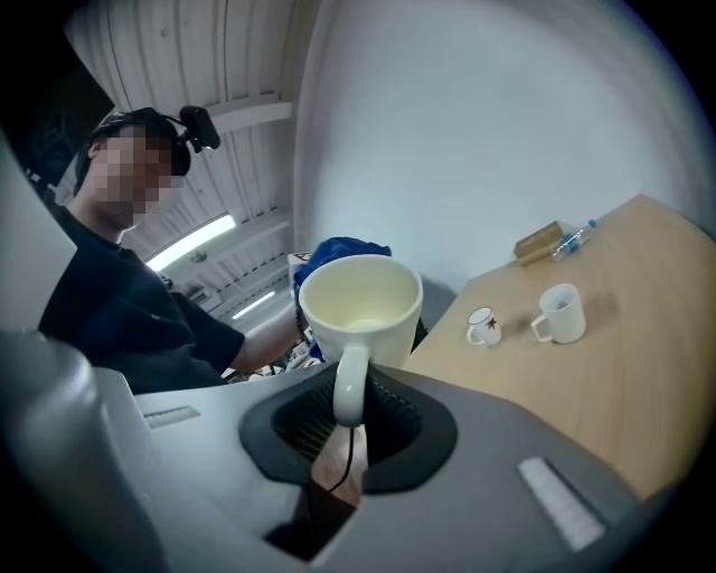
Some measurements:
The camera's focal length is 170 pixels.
Tell me the distance from the camera to the spot at [272, 210]. (in cm) Use a full sentence. The range from the camera to the spot at [272, 210] is 231.5 cm.
farther from camera: the cream mug at [358, 302] or the spot at [349, 349]? Use a full sentence. When the cream mug at [358, 302] and the spot at [349, 349] are compared by camera distance, the farther is the cream mug at [358, 302].
Which sits in front relative to the camera, the spot at [458, 155] or the spot at [399, 168]? Use a full sentence. Comparing how far the spot at [458, 155] and the spot at [399, 168] are from the camera, the nearer is the spot at [458, 155].
Say whether the spot at [439, 208] sits closer to the lens than the spot at [423, 222] does. Yes.
